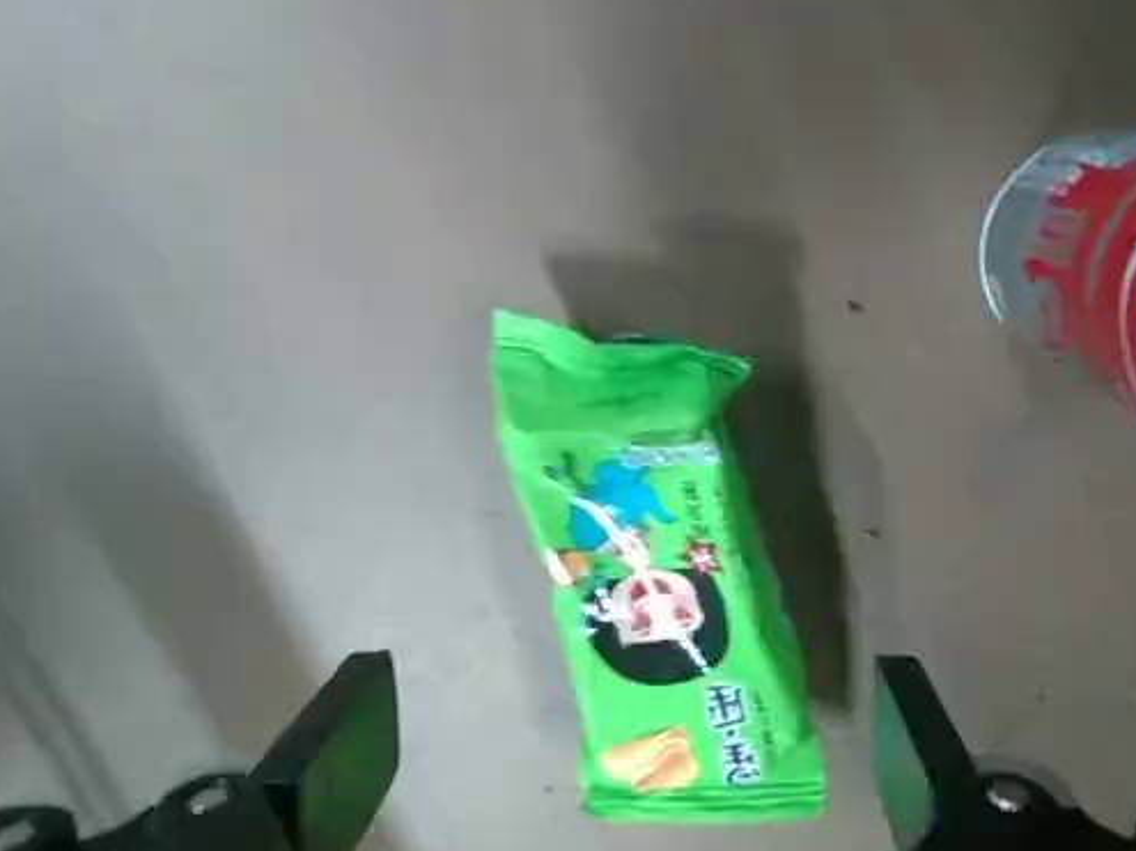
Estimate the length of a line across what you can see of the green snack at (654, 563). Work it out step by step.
Physical size: about 4.4 cm
Edge pixels: (556, 582), (760, 544)
Size in pixels = sqrt((760 - 556)^2 + (582 - 544)^2) = 208 px
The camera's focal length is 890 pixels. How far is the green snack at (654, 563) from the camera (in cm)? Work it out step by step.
Depth = focal length * physical size / size in pixels = 890 * 4.4 / 208 = 18.8 cm
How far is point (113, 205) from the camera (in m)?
0.21
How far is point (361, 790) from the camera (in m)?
0.13
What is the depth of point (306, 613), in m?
0.23
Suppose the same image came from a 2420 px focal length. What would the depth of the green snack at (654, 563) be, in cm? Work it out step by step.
Depth = focal length * physical size / size in pixels = 2420 * 4.4 / 208 = 51.2 cm
